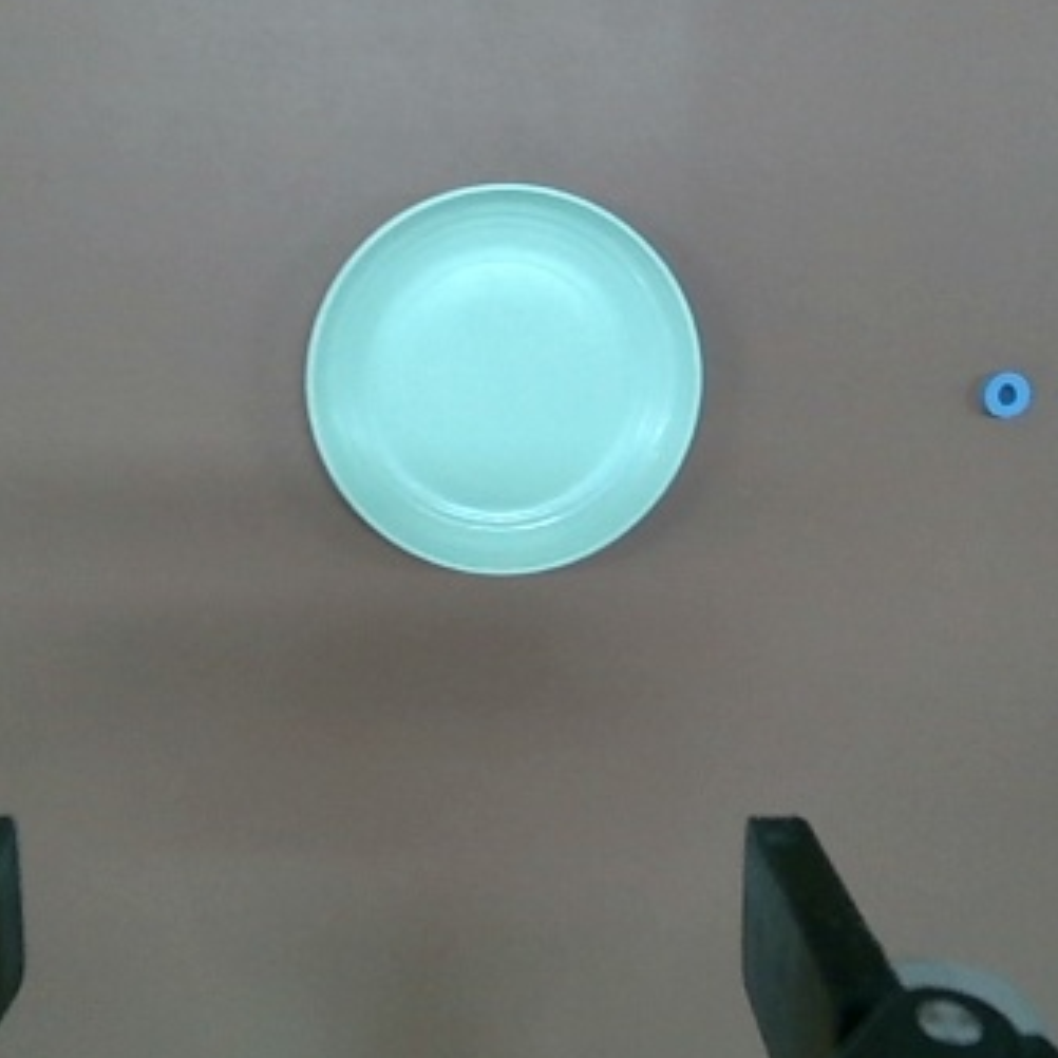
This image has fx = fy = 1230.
Input: Quick one: depth of the green plate? No need to be exact. Write numbers in words.
Output: Sixty-three centimetres.
Input: Can you estimate how wide the green plate actually is? No need to be exact. Write numbers in words.
Output: Twenty centimetres.
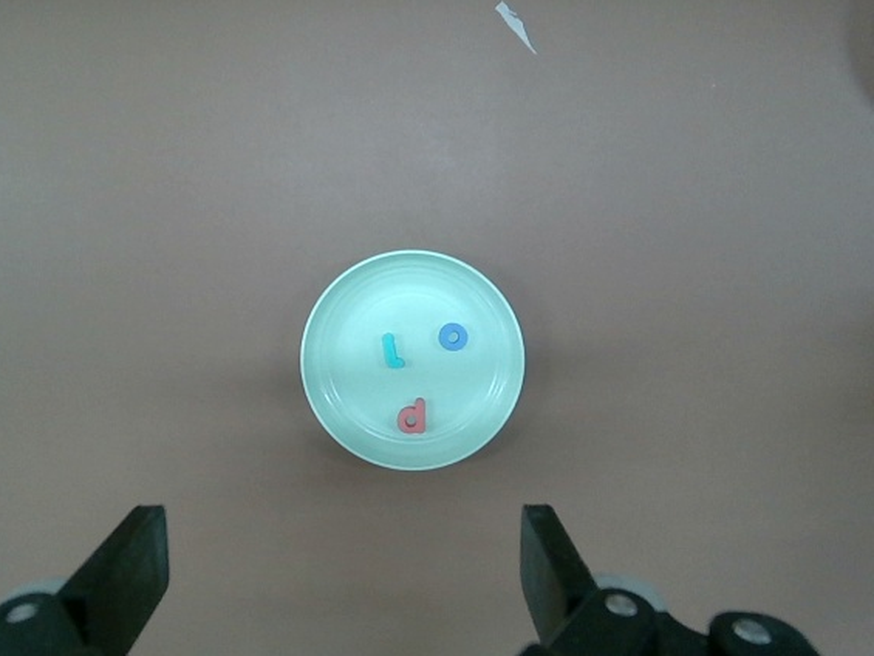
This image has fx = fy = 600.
Input: Quick one: depth of the green plate? No need to be exact. Write numbers in words.
Output: Fifty-five centimetres.
